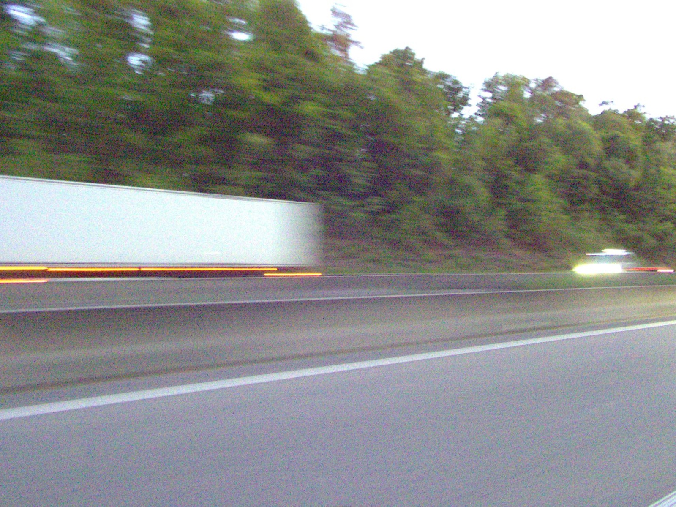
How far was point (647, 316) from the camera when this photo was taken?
1107cm

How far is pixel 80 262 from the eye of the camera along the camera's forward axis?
47.5 feet

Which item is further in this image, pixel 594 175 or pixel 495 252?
pixel 594 175

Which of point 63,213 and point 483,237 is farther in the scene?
point 483,237

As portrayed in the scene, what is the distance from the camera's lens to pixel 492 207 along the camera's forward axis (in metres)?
53.2

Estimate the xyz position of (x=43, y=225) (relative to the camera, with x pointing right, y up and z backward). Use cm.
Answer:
(-983, 90, -1402)

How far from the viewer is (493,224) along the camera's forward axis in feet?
153

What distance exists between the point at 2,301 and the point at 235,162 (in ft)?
118

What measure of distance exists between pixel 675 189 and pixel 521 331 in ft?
287

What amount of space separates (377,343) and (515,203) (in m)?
50.2

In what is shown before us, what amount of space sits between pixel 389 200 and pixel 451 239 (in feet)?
27.5

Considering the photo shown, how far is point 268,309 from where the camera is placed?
5.96 meters

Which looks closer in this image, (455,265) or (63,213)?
(63,213)

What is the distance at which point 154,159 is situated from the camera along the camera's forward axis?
119ft

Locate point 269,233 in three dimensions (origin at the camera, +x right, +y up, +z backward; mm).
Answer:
(-2938, 810, -18031)

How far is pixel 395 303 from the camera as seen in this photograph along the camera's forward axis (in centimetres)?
704

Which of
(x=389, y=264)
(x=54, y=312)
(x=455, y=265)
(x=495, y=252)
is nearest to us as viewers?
(x=54, y=312)

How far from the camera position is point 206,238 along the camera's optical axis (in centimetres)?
1666

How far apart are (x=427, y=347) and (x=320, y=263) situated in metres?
12.4

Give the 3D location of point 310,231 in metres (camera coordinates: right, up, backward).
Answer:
(-1.23, 0.96, -18.97)

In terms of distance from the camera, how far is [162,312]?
5254mm

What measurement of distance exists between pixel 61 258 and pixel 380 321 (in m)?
12.5

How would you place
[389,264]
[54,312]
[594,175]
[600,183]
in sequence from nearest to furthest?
1. [54,312]
2. [389,264]
3. [594,175]
4. [600,183]
